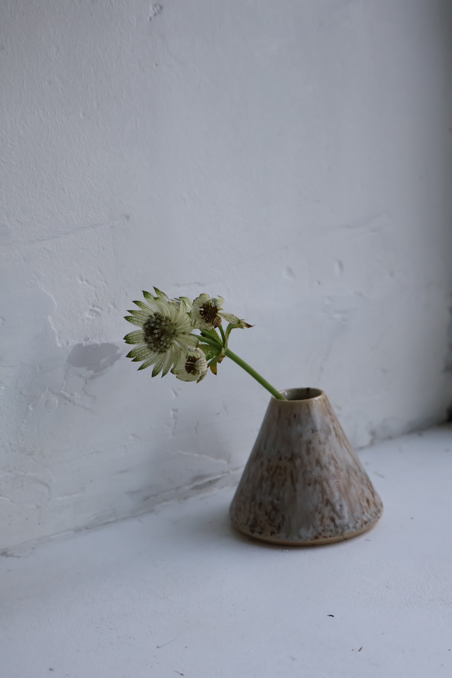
<question>The flower stem at <254, 374> and the white flower at <160, 333>: distance in m? A rough figure will do. Number only.</question>
<answer>0.05</answer>
<question>I want to know how far the white flower at <160, 333> is from the camera. (Unit: m) A rough figure will do. Number only.</question>
<answer>0.39</answer>
<question>If I'm looking through this camera, how far away is the vase base at <309, 542> in m? A rough figure will do. Number only.</question>
<answer>0.40</answer>
<question>What's the distance from my viewpoint to the flower stem at <254, 374> in m? A rough figure will do. Number only.</question>
<answer>0.41</answer>
